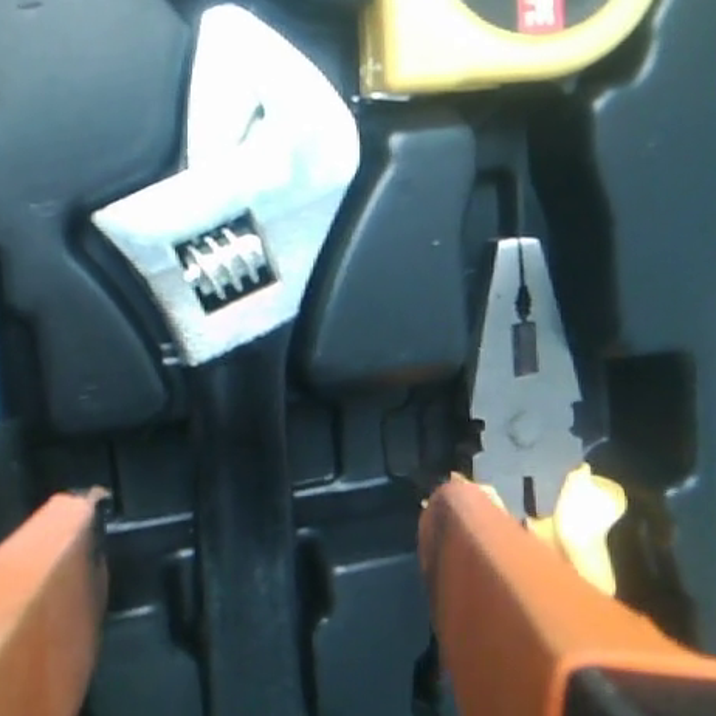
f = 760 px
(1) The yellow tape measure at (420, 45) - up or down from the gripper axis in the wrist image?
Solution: Up
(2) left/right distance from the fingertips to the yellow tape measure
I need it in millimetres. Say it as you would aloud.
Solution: Right twenty-seven millimetres
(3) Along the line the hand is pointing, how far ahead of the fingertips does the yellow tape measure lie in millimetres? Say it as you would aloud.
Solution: Forty-six millimetres
